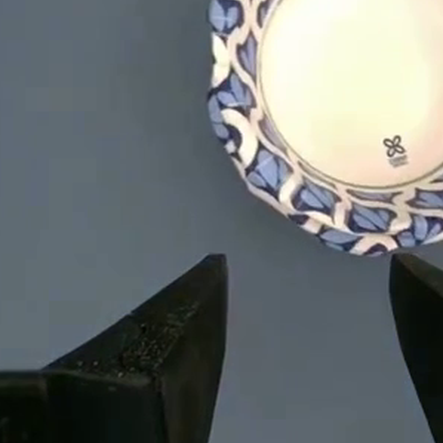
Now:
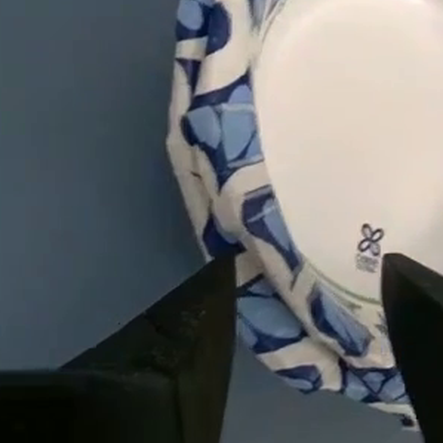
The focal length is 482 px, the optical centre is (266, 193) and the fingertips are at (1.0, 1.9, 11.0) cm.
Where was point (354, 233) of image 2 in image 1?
[381, 147]
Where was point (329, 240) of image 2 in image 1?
[366, 162]
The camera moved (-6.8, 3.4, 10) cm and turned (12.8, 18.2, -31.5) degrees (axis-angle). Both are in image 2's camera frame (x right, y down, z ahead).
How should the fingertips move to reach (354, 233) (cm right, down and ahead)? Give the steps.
In image 1: (381, 147)
Lens distortion: small
With the camera's turn undone = (381, 147) rotated by (-12.8, -18.2, 31.5) degrees = (211, 276)
Shift in x = 211 - 354 = -143 px
Pixels from centre = 211 - 266 = -55 px
Depth = (focal length * move right - pixels from centre * move ahead) / shift = (482 * (-6.8) - (-55) * 10) / (-143) = (-3277.6 - (-550)) / (-143) = -2727.6 / (-143) = 19.1 cm
Right of the camera = (x - centre x) * depth / focal length = (354 - 266) * 19.1 / 482 = 3.5 cm
Down from the camera = (y - centre y) * depth / focal length = (233 - 193) * 19.1 / 482 = 1.6 cm
Offset = (right, down, depth) - fingertips = (3.5, 1.6, 19.1) - (1.0, 1.9, 11.0) = (2.5, -0.3, 8.1) cm
If I closed now, would that point be between the fingertips? no
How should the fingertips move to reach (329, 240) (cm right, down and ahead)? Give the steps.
In image 1: (366, 162)
Lens distortion: small
With the camera's turn undone = (366, 162) rotated by (-12.8, -18.2, 31.5) degrees = (191, 281)
Shift in x = 191 - 329 = -138 px
Pixels from centre = 191 - 266 = -75 px
Depth = (focal length * move right - pixels from centre * move ahead) / shift = (482 * (-6.8) - (-75) * 10) / (-138) = (-3277.6 - (-750)) / (-138) = -2527.6 / (-138) = 18.3 cm
Right of the camera = (x - centre x) * depth / focal length = (329 - 266) * 18.3 / 482 = 2.4 cm
Down from the camera = (y - centre y) * depth / focal length = (240 - 193) * 18.3 / 482 = 1.8 cm
Offset = (right, down, depth) - fingertips = (2.4, 1.8, 18.3) - (1.0, 1.9, 11.0) = (1.4, -0.1, 7.3) cm
If I closed now, would that point be between the fingertips? no
